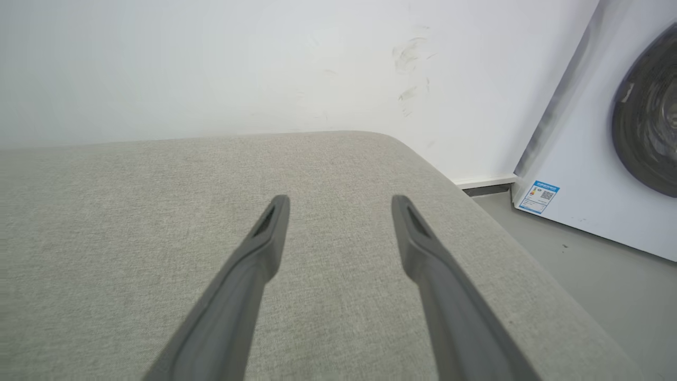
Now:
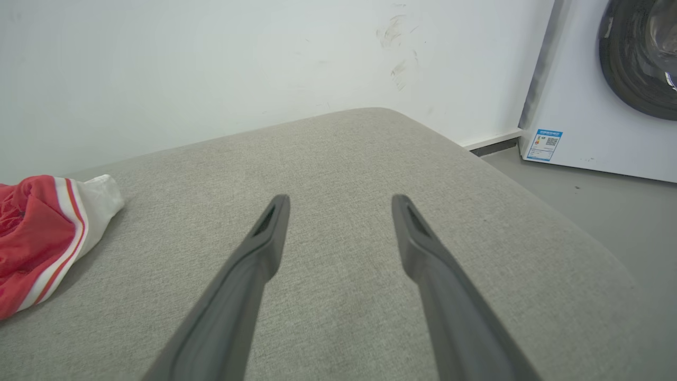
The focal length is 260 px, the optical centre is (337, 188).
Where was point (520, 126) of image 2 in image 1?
[516, 172]
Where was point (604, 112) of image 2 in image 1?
[604, 176]
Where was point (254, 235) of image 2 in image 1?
on the gripper
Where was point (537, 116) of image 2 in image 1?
[536, 166]
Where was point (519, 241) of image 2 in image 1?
[552, 364]
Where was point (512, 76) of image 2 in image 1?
[518, 122]
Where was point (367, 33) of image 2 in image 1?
[382, 50]
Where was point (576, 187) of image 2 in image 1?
[564, 246]
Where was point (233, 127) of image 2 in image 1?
[213, 126]
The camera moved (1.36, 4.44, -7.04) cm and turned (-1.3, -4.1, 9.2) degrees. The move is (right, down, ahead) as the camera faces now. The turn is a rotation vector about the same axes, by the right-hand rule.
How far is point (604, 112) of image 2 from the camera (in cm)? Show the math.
In image 1: (604, 176)
Lens distortion: too large to triangulate
Depth by eye ≈ 70.7 cm
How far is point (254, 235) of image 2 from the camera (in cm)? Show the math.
In image 1: it moves with the camera, so can't triangulate
Depth by eye ≈ 8.8 cm
